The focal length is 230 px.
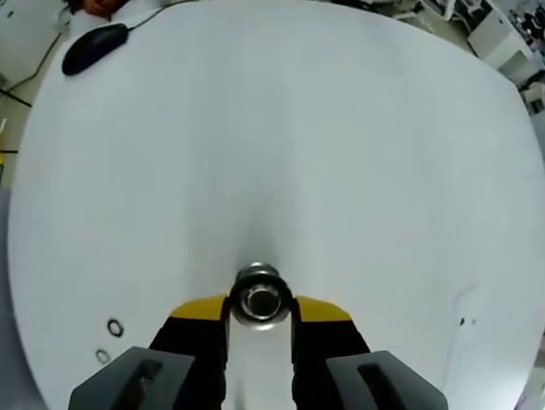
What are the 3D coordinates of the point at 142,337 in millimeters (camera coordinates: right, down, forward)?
(-112, 120, 160)

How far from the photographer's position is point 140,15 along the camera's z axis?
222 mm

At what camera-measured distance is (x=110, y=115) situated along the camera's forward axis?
19.2 cm

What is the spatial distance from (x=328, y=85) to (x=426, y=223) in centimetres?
17.9

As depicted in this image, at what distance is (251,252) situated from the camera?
18.5 cm

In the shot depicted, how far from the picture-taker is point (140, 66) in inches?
8.11

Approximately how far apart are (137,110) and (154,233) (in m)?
0.128

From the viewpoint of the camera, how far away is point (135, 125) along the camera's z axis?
0.193m

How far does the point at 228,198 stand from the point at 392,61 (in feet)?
0.937

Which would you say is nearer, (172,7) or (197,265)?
(197,265)

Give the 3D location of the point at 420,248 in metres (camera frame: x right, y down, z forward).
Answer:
(0.152, 0.045, 0.202)

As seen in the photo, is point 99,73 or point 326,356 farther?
point 99,73

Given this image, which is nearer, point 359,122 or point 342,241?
point 342,241

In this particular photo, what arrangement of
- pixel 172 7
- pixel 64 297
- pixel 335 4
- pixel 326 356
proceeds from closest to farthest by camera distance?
pixel 326 356 → pixel 64 297 → pixel 172 7 → pixel 335 4

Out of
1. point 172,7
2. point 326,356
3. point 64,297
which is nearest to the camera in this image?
point 326,356

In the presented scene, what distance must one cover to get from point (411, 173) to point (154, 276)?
10.48 inches

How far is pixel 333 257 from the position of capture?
0.192m

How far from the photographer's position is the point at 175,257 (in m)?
0.178

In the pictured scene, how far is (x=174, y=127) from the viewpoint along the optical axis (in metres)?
0.197

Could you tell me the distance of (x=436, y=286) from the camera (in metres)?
0.198

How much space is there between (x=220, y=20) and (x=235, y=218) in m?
0.257

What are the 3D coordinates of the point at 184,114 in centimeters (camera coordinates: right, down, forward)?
(-8.3, -8.7, 20.0)
